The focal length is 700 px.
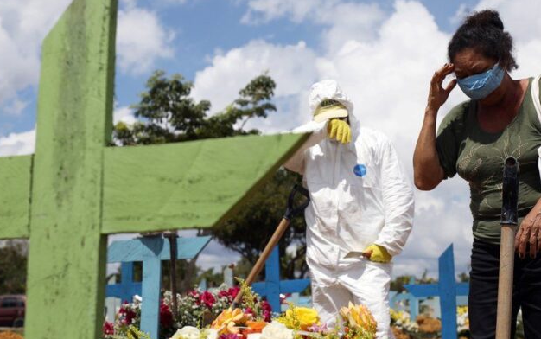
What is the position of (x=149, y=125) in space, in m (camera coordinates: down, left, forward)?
(-1.06, 2.95, 17.14)

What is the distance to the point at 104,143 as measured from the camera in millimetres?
1322

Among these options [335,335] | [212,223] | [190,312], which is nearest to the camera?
[212,223]

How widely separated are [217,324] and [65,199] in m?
0.81

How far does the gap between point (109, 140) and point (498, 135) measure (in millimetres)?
1914

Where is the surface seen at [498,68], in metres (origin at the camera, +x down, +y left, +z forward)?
(-0.40, -0.91, 2.82)

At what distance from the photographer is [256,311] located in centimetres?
240

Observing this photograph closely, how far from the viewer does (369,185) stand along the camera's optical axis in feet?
14.1

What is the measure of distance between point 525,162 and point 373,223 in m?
1.62

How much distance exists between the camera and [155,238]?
15.3 feet

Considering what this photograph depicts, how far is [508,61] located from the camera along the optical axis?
9.55 ft

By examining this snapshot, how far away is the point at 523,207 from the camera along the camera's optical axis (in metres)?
2.75

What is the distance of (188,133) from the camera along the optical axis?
680 inches

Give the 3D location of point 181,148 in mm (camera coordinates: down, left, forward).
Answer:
(-38, 160, 1259)

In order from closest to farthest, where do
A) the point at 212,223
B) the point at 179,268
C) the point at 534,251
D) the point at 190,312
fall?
the point at 212,223 < the point at 534,251 < the point at 190,312 < the point at 179,268

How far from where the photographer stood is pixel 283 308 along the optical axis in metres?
8.09

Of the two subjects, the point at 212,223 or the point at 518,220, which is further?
the point at 518,220

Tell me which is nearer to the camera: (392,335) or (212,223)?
(212,223)

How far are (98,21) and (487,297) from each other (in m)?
2.07

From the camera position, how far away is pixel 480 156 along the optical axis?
2824 millimetres

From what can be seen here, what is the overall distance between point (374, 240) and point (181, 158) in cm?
313

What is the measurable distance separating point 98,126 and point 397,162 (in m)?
3.24

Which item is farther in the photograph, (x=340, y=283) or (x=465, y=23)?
(x=340, y=283)
